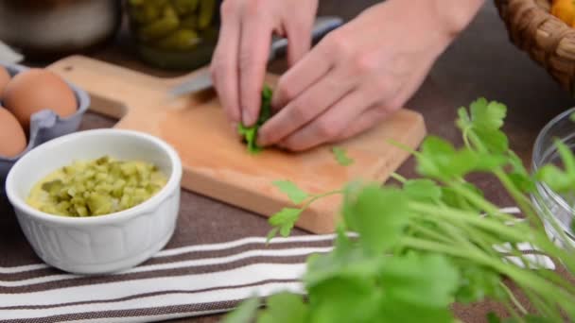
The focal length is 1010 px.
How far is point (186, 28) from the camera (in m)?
0.773
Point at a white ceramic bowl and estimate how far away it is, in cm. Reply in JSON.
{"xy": [104, 229], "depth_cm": 57.7}
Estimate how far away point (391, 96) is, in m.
0.690
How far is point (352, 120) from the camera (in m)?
0.681
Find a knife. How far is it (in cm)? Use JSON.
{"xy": [273, 54], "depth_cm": 78.9}
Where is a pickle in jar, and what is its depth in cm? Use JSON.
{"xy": [180, 41], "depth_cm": 77.7}
